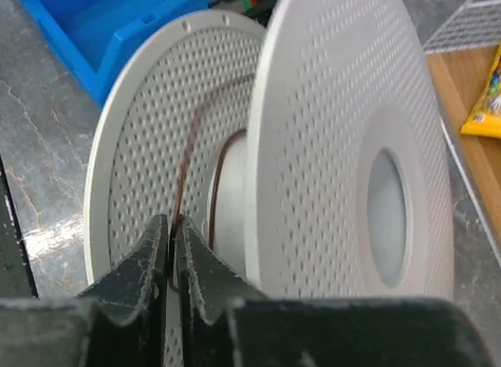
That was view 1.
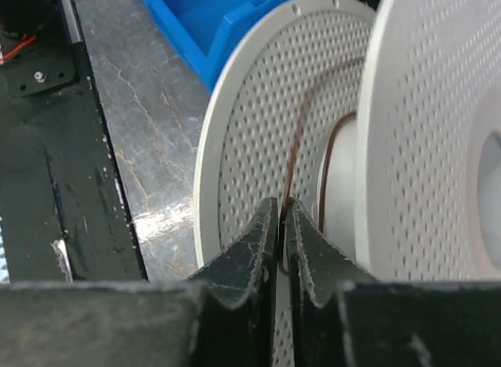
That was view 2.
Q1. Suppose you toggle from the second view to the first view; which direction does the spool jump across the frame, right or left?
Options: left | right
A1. left

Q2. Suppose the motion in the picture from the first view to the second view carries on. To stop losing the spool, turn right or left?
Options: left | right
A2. right

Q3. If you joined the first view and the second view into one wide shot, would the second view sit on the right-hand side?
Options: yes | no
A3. no

